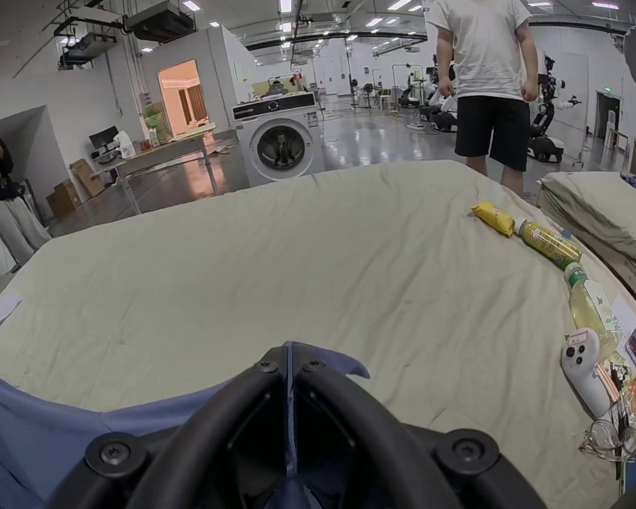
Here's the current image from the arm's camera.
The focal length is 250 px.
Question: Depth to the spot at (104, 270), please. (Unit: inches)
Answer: Approximately 21 in

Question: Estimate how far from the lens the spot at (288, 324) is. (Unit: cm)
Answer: Approximately 36 cm

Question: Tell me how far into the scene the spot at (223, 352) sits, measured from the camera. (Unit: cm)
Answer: Approximately 33 cm

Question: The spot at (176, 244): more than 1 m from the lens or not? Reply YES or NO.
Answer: NO

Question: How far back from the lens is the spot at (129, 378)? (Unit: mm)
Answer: Approximately 281 mm

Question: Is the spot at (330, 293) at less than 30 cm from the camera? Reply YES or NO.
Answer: NO

